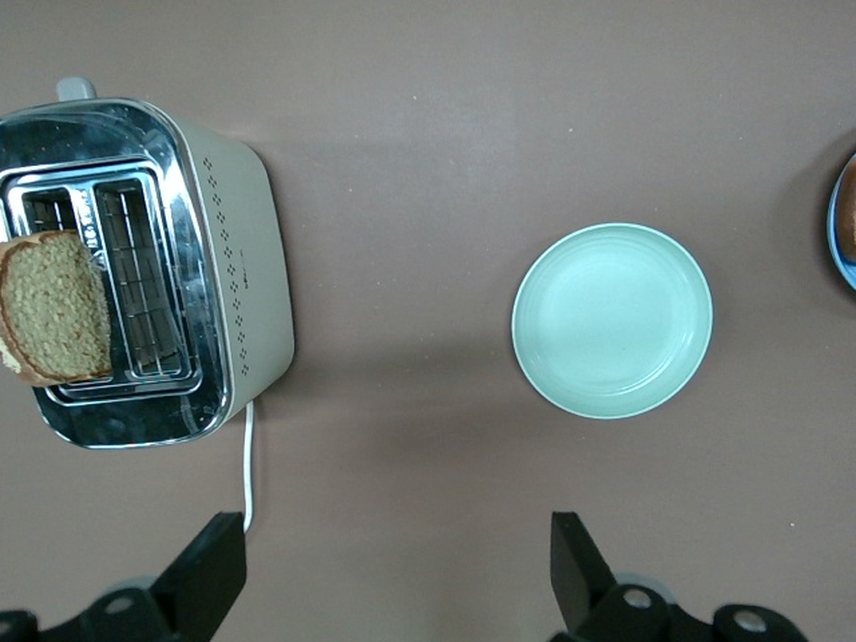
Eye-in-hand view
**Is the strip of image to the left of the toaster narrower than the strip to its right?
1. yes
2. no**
1. yes

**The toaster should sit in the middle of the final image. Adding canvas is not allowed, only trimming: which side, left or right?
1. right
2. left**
1. right

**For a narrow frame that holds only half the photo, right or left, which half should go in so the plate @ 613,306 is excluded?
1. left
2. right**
1. left

